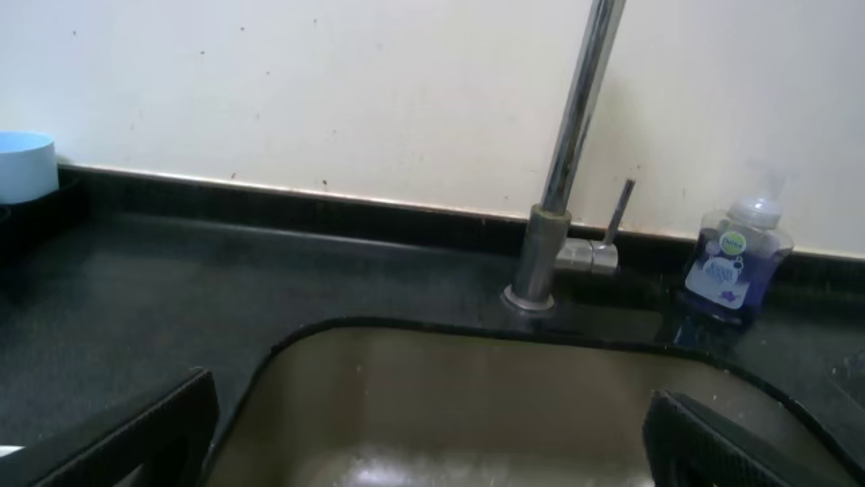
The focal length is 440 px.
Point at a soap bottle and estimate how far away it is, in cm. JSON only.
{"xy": [744, 248], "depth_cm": 42.6}
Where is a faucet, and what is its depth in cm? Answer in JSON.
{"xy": [550, 252], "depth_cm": 41.5}
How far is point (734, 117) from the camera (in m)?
0.475
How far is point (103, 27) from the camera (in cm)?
46.9
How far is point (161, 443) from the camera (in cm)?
7.8
